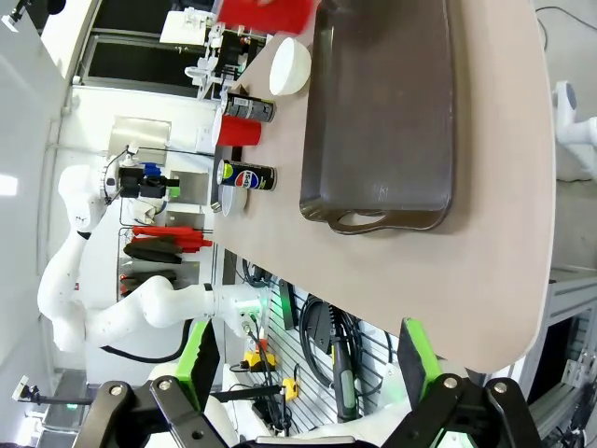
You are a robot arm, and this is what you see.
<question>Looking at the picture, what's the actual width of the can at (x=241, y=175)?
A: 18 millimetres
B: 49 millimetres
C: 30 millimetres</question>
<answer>B: 49 millimetres</answer>
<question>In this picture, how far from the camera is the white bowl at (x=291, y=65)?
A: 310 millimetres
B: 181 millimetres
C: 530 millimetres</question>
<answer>C: 530 millimetres</answer>
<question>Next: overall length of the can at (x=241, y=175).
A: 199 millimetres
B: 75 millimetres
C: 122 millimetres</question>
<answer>C: 122 millimetres</answer>
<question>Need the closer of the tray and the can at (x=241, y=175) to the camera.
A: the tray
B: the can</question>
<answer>A: the tray</answer>
